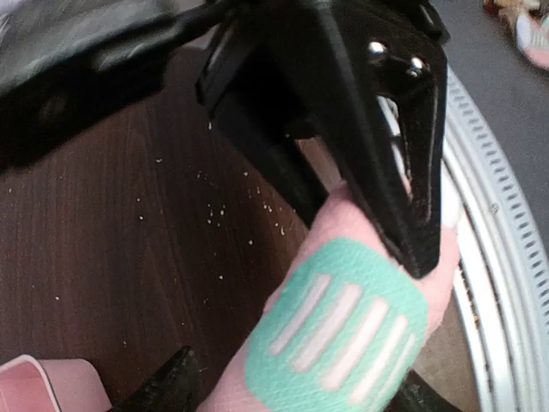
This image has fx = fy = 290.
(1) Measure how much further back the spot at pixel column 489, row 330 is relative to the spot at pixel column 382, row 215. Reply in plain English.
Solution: Estimated 14.5cm.
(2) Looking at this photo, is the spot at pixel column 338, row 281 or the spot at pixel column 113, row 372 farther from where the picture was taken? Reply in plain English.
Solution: I think the spot at pixel column 113, row 372.
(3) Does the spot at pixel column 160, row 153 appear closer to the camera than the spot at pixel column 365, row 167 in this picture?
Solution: No
